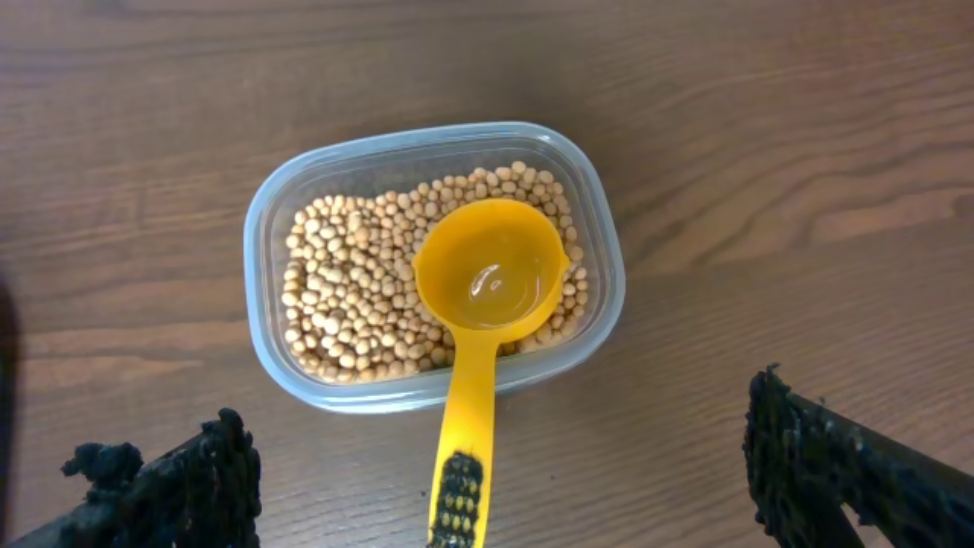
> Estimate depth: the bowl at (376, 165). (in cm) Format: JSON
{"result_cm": 23.2}
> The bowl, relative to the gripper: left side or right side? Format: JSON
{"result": "left"}
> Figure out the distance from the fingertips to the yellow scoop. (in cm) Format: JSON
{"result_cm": 14.7}
